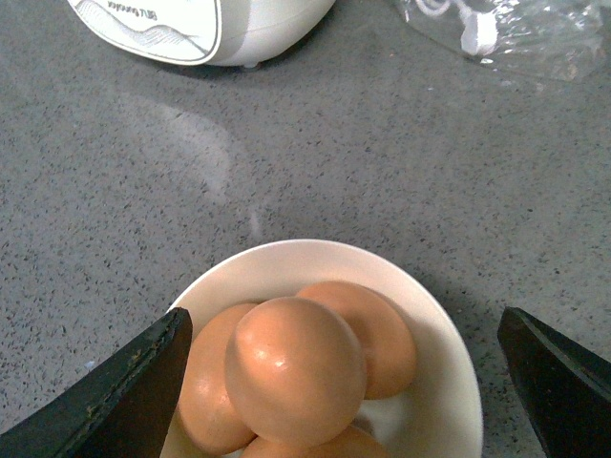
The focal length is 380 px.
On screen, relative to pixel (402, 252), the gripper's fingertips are lower.
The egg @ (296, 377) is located 18 mm from the end effector's fingertips.
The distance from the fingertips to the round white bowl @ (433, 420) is 73 mm.
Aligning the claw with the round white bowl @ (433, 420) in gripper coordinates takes 39 mm right and 60 mm down.
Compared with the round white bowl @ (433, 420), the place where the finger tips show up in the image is higher.
